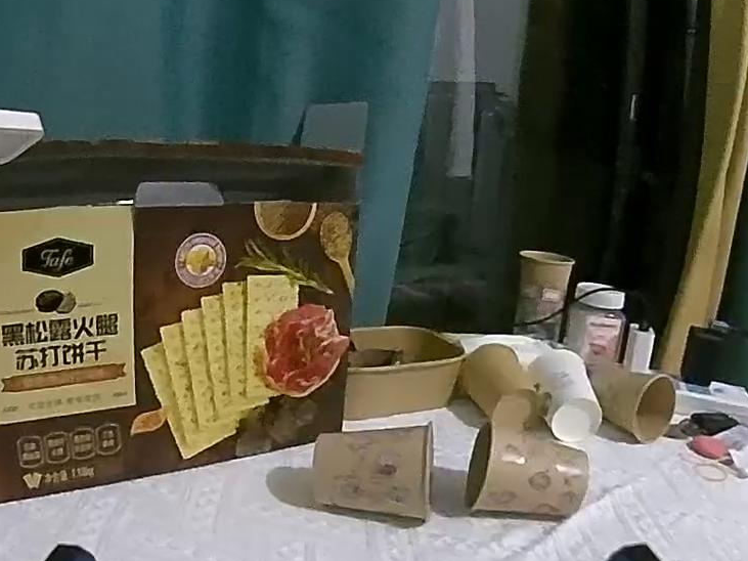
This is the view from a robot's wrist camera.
<question>Placing ten identical items end to end, which would make the shorter row: ten of the cracker box at [148, 304] or the brown paper cup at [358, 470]? Return JSON.</question>
<answer>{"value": "the brown paper cup"}</answer>
<question>If someone wrote a plus sign in front of their answer for the length of the brown paper cup minus the length of the cracker box at [148, 304], did they err? Return JSON.</question>
<answer>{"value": "yes"}</answer>
